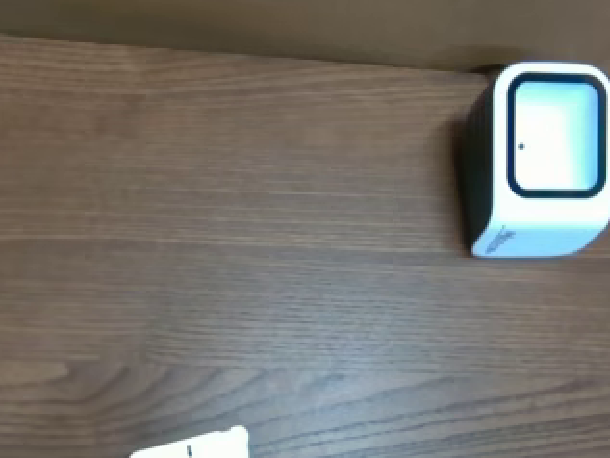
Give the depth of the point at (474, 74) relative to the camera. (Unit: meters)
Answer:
0.549
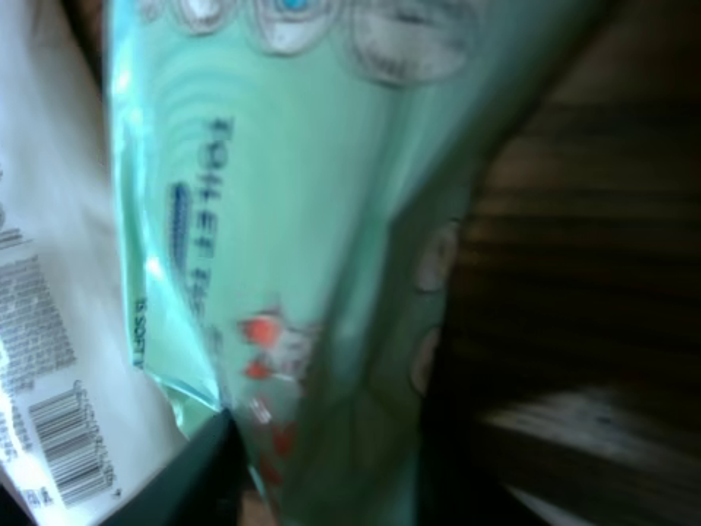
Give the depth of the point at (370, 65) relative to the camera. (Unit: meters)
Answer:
0.057
